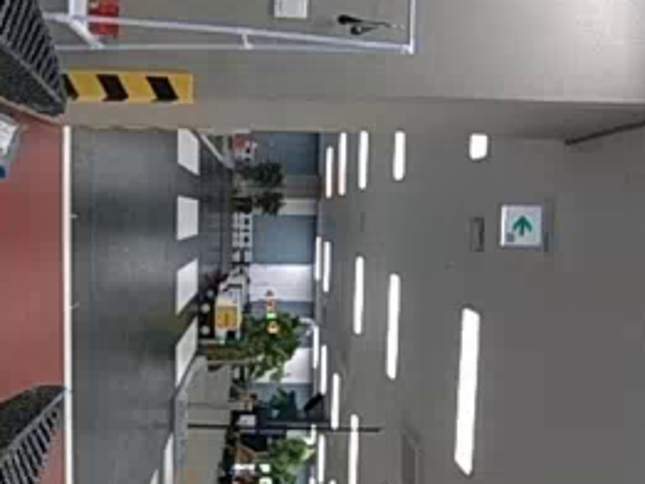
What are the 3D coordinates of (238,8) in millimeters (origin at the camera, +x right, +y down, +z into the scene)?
(-319, -877, 1996)

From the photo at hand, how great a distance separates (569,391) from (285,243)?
1031.4 cm

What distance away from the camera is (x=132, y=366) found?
4445mm

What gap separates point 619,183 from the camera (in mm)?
2568

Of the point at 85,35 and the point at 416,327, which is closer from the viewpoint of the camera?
the point at 85,35

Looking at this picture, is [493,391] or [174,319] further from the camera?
[174,319]

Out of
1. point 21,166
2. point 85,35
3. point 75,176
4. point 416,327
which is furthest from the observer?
point 416,327

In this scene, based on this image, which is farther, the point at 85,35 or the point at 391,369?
the point at 391,369

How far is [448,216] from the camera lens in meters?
4.870

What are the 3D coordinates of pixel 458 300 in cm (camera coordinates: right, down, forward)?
(111.0, 48.4, 453.9)

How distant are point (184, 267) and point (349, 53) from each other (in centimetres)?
566.2

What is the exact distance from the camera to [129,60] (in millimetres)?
1941

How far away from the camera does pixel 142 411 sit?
4838 mm

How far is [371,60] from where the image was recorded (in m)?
2.037

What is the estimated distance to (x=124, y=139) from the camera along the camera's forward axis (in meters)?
4.079

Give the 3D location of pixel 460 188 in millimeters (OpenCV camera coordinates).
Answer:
(1133, -439, 4564)

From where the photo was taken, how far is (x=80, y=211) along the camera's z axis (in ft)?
10.077

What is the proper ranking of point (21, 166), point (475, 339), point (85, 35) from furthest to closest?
point (475, 339) > point (21, 166) > point (85, 35)

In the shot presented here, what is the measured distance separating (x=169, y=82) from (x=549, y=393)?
260.8 centimetres

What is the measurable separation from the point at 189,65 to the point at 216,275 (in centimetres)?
1004.3

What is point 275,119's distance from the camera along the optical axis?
97.68 inches

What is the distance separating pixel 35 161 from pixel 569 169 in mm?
2719

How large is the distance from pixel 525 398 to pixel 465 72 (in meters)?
2.178
